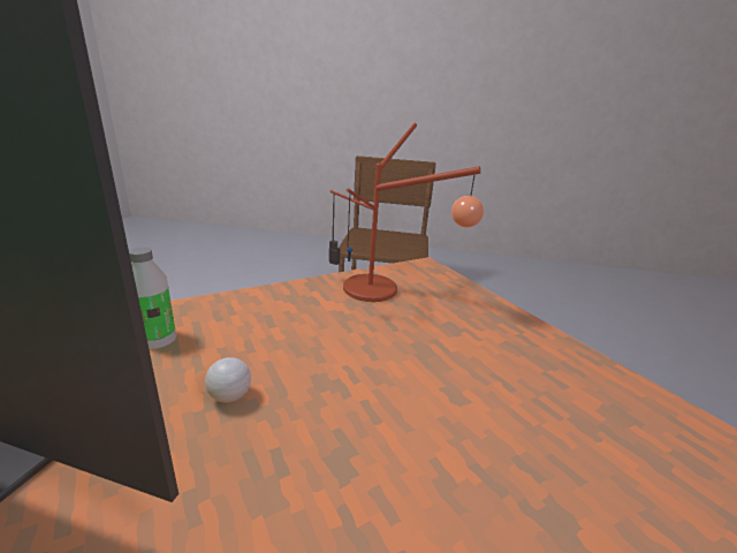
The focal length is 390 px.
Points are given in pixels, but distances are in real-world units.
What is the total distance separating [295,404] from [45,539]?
26.4 centimetres

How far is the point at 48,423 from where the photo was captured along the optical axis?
314 mm

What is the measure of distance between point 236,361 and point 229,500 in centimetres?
16.7

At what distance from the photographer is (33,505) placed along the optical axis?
0.37 meters

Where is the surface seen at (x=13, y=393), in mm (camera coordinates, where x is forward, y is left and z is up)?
(311, 287, -94)

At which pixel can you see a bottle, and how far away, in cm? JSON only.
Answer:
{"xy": [153, 298], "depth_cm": 57.7}

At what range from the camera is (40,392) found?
299mm

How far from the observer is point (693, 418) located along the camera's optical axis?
53.8 cm

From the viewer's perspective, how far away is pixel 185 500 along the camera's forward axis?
0.39 metres

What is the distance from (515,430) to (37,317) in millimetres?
507

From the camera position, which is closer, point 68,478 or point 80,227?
point 80,227

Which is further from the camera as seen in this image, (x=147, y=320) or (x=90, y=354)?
(x=147, y=320)

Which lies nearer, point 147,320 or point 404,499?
point 404,499

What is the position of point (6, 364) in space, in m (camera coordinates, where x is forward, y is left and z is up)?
(0.298, 0.280, -0.068)

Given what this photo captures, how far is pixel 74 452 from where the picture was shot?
0.32 meters

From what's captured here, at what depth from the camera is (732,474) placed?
0.46m

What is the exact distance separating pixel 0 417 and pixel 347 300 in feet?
1.78

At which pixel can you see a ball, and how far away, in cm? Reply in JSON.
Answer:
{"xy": [468, 211], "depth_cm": 66.6}

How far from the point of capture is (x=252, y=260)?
2.83 m
